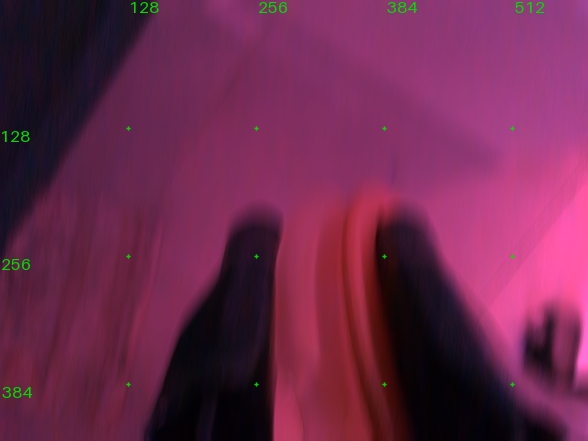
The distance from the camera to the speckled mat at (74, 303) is 64.5 cm.
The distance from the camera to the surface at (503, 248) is 64.1 cm.
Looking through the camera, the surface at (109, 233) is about 65.2 cm away.
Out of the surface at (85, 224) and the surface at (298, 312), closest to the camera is the surface at (298, 312).
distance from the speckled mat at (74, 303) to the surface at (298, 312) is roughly 70.7 cm
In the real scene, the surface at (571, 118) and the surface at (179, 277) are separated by 60.4 cm, point to point.
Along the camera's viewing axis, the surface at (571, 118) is 41.9 cm out.
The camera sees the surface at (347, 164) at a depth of 64.7 cm.
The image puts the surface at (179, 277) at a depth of 65.3 cm.
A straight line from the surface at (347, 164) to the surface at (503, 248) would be 30.3 cm long.
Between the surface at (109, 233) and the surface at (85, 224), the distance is 4.5 cm.
